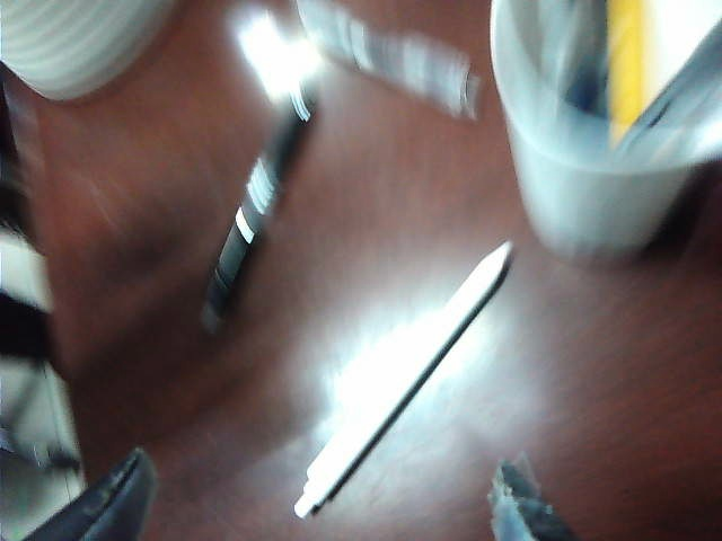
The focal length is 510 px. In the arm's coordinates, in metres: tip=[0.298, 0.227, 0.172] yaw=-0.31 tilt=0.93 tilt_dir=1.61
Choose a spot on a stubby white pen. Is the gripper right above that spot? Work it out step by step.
Stubby white pen: at (407, 386)
Going straight down, the gripper lands at: (480, 449)
Offset right in the image: about -0.030 m
Offset up in the image: about 0.025 m
Image right, in the arm's axes = (cos(yaw), sin(yaw)) = (cos(-0.31), sin(-0.31)) = (0.952, -0.305)
Image up, in the arm's axes = (-sin(yaw), cos(yaw)) = (0.305, 0.952)
Move = offset right * image right + offset up * image up = -0.030 * (0.952, -0.305) + 0.025 * (0.305, 0.952) = (-0.021, 0.033) m
Target = tip + move = (0.298, 0.227) + (-0.021, 0.033) = (0.277, 0.260) m
Length of the move = sqrt((-0.021)^2 + 0.033^2) = 0.039 m
Lined up (within 0.02 m)? 0.039 >= 0.02, so no
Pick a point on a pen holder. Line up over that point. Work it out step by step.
Pen holder: at (598, 168)
Going straight down, the gripper lands at: (480, 449)
Offset right in the image: about 0.054 m
Offset up in the image: about 0.079 m
Image right, in the arm's axes = (cos(yaw), sin(yaw)) = (cos(-0.31), sin(-0.31)) = (0.952, -0.305)
Image up, in the arm's axes = (-sin(yaw), cos(yaw)) = (0.305, 0.952)
Move = offset right * image right + offset up * image up = 0.054 * (0.952, -0.305) + 0.079 * (0.305, 0.952) = (0.076, 0.059) m
Target = tip + move = (0.298, 0.227) + (0.076, 0.059) = (0.374, 0.286) m
Length of the move = sqrt(0.076^2 + 0.059^2) = 0.096 m
Lined up already (within 0.02 m)? 0.096 >= 0.02, so no
